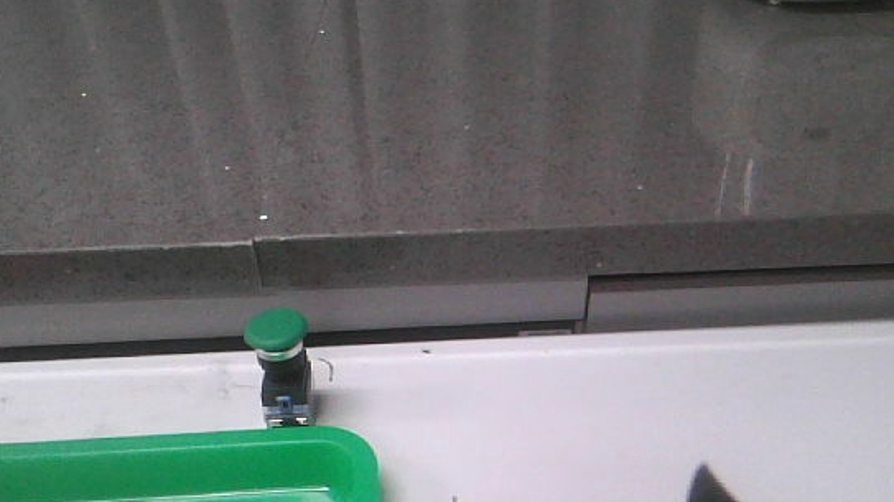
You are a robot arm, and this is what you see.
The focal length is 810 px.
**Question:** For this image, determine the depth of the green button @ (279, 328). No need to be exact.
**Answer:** 19 in

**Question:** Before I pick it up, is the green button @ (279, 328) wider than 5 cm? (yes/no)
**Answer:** no

